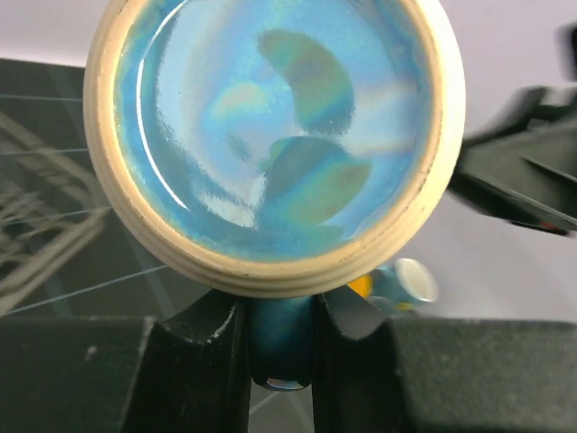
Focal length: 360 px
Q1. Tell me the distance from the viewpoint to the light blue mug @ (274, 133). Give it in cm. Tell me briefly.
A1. Estimated at 8.3cm.

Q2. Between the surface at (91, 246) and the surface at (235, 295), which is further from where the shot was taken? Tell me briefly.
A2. I think the surface at (91, 246).

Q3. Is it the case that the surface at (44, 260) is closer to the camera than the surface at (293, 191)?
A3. No

